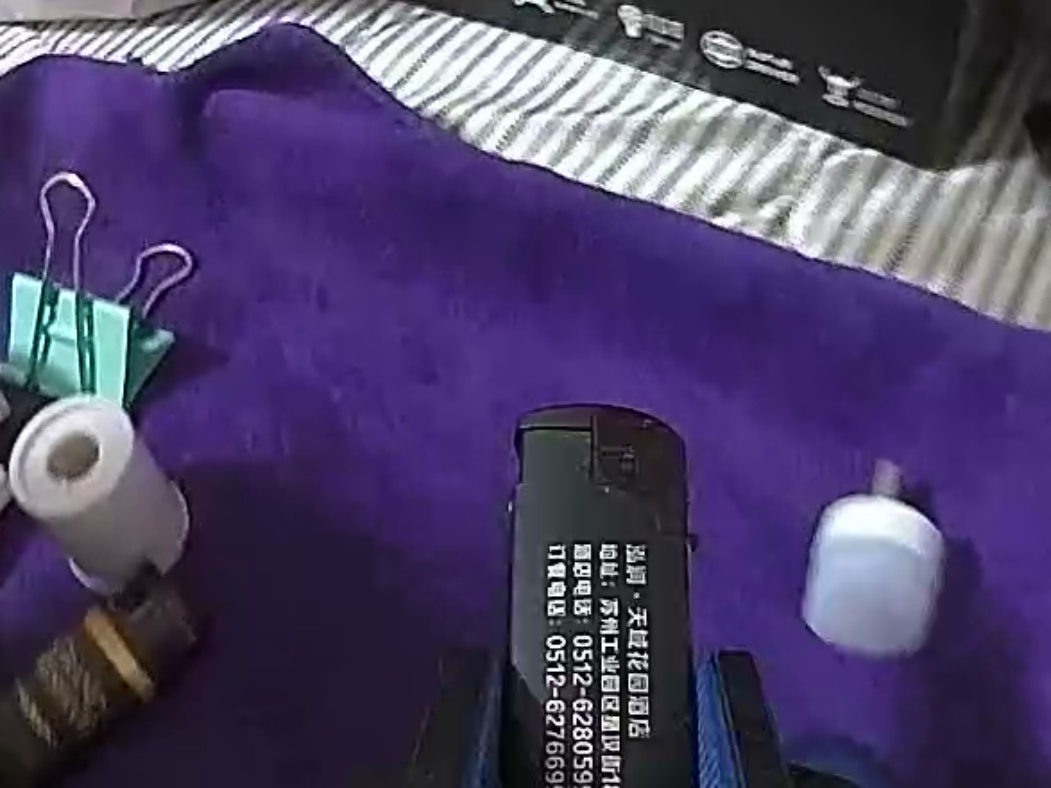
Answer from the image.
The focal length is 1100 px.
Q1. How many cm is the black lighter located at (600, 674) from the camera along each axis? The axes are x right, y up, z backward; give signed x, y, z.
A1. (0.0, -2.9, -11.7)

